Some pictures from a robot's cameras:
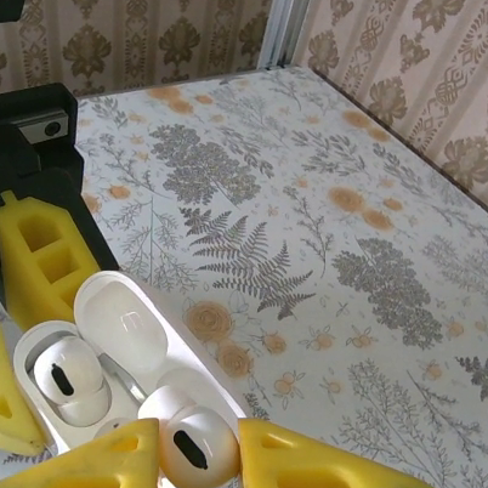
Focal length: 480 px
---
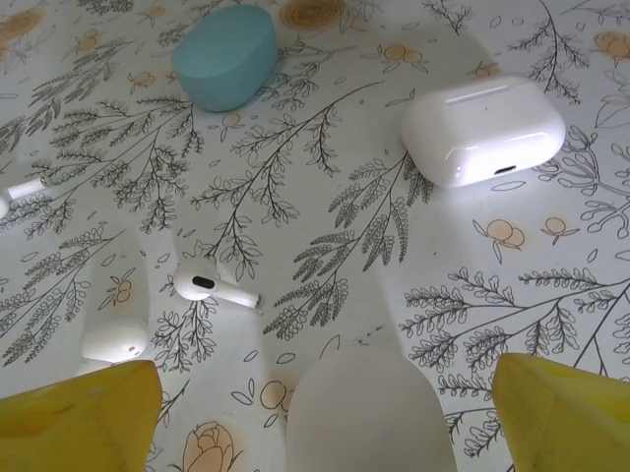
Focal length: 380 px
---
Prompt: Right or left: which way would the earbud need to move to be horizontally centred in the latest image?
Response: right

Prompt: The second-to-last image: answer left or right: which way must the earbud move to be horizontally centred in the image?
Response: right

